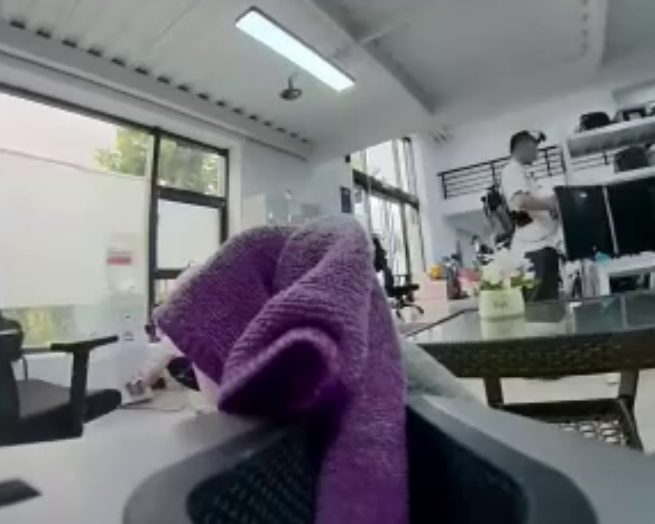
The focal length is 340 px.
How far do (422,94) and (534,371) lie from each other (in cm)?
372.8

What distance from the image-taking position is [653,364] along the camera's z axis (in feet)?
1.338

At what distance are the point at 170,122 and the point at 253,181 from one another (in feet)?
3.910

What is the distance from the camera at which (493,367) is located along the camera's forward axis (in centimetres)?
56.9

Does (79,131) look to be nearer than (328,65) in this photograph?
No

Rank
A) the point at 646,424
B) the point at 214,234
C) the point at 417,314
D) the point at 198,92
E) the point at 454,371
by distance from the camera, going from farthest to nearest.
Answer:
the point at 417,314 > the point at 214,234 > the point at 198,92 > the point at 646,424 > the point at 454,371

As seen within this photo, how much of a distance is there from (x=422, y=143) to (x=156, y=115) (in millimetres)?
4675

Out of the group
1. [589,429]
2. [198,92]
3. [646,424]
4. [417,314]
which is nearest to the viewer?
[589,429]

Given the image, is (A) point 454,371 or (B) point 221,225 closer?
(A) point 454,371

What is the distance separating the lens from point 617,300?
0.774 meters

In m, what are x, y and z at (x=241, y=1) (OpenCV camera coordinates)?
(-0.712, -1.958, 2.213)

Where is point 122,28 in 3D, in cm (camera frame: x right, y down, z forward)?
(-176.2, -186.4, 233.0)

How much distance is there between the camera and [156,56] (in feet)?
9.028

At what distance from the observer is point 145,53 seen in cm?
269.3

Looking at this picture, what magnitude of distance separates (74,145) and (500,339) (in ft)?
12.788

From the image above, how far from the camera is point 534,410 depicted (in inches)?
37.09

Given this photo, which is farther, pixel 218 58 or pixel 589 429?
pixel 218 58

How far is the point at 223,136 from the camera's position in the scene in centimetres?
393.0

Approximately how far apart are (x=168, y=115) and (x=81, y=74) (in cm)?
98.1

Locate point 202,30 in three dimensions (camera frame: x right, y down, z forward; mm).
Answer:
(-1103, -1901, 2501)

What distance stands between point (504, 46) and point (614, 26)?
1.151 m

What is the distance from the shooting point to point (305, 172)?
4.947m

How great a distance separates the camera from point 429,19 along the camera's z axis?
243.5 cm
